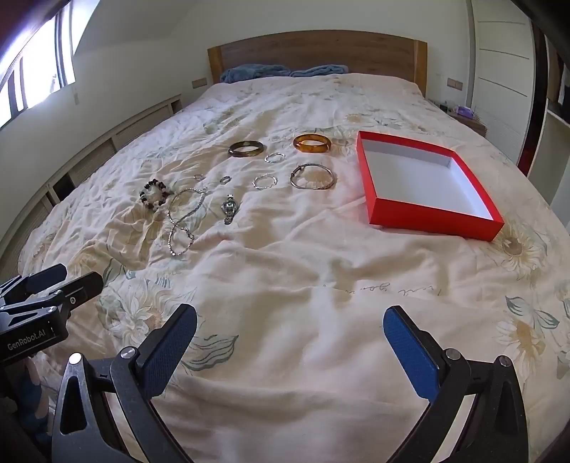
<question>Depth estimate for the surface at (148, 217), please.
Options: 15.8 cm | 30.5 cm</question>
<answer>30.5 cm</answer>
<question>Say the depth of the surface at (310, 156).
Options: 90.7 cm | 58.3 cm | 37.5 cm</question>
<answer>37.5 cm</answer>
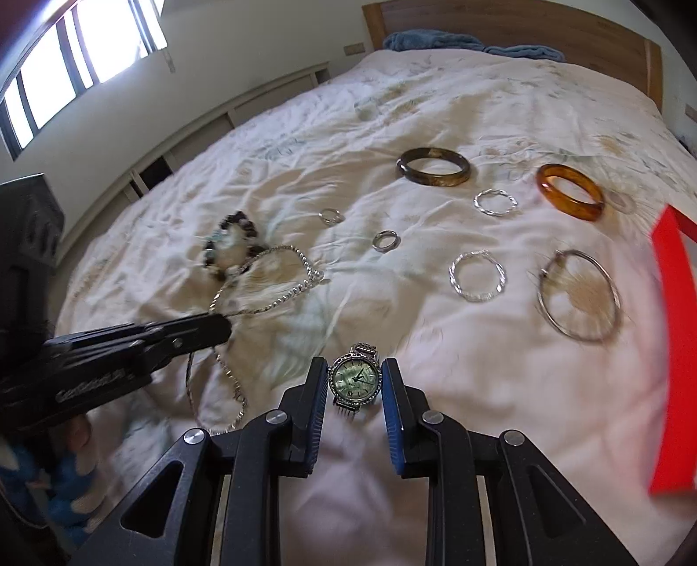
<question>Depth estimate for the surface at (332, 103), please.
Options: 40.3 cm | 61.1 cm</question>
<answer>61.1 cm</answer>
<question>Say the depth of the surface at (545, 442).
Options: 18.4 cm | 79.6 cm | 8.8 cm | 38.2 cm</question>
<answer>8.8 cm</answer>
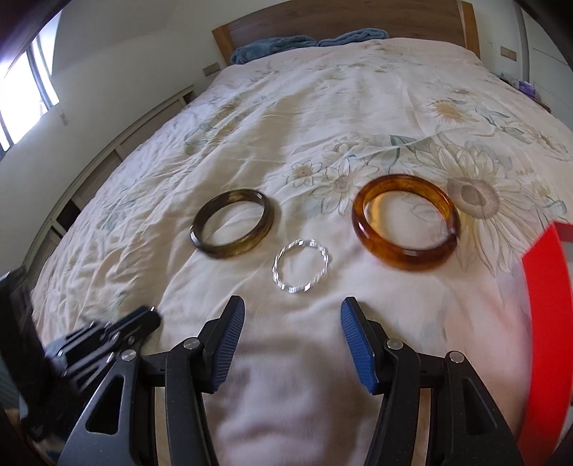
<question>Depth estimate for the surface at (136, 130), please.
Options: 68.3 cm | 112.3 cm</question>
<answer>112.3 cm</answer>
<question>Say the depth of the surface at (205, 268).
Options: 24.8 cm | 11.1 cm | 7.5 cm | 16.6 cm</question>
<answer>16.6 cm</answer>
